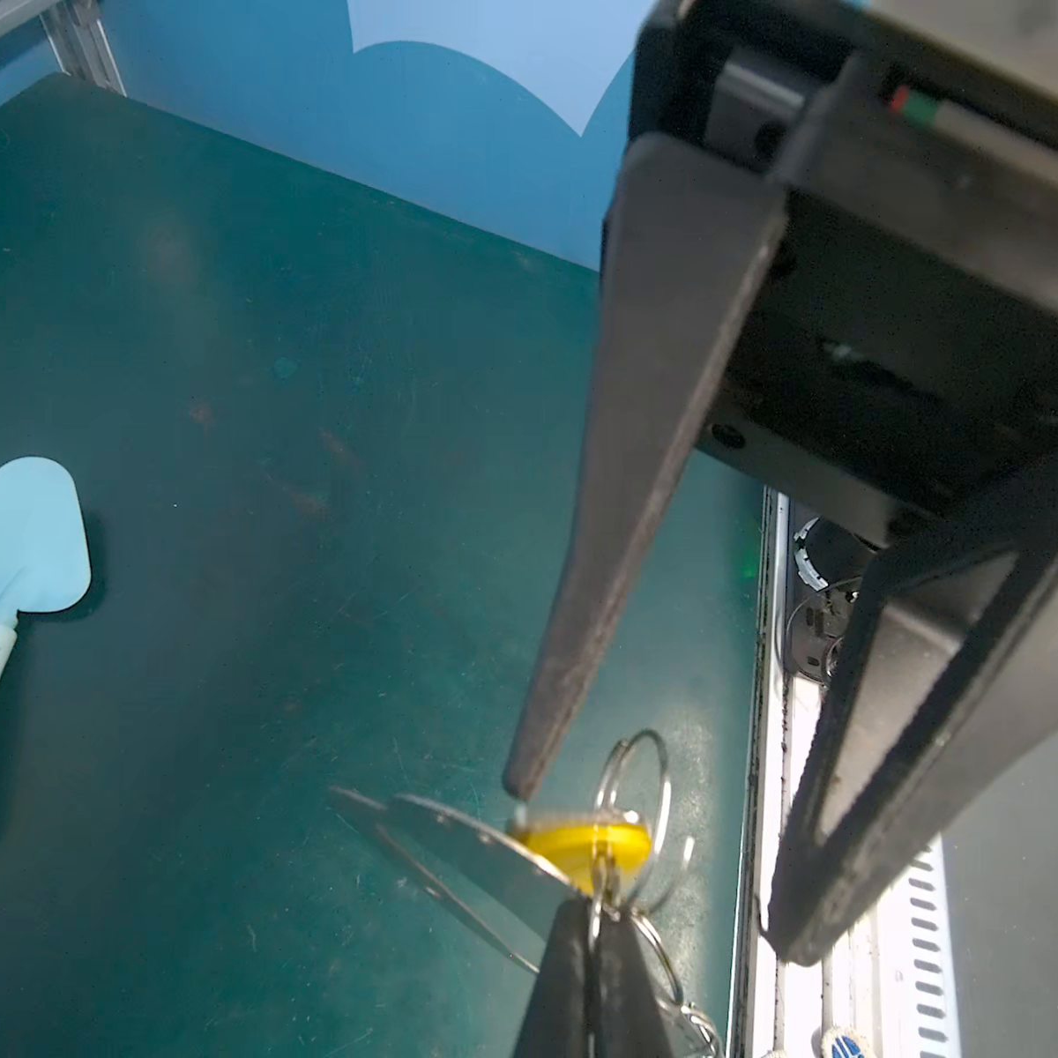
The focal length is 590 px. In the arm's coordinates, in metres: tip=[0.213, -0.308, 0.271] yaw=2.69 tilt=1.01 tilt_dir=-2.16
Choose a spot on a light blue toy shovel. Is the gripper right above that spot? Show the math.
Light blue toy shovel: at (18, 542)
Where the gripper would land: (475, 963)
Offset right in the picture ≈ -0.276 m
Offset up in the picture ≈ 0.195 m
Picture right, in the arm's axes = (cos(yaw), sin(yaw)) = (cos(2.69), sin(2.69)) = (-0.900, 0.436)
Picture up, in the arm's axes = (-sin(yaw), cos(yaw)) = (-0.436, -0.900)
Move = offset right · picture right + offset up · picture up = -0.276 · (-0.900, 0.436) + 0.195 · (-0.436, -0.900) = (0.163, -0.296) m
New position = tip + move = (0.213, -0.308) + (0.163, -0.296) = (0.376, -0.604) m
Length of the move = √(0.163² + (-0.296)²) = 0.338 m
Lined up (within 0.02 m)? 0.338 ≥ 0.02, so no
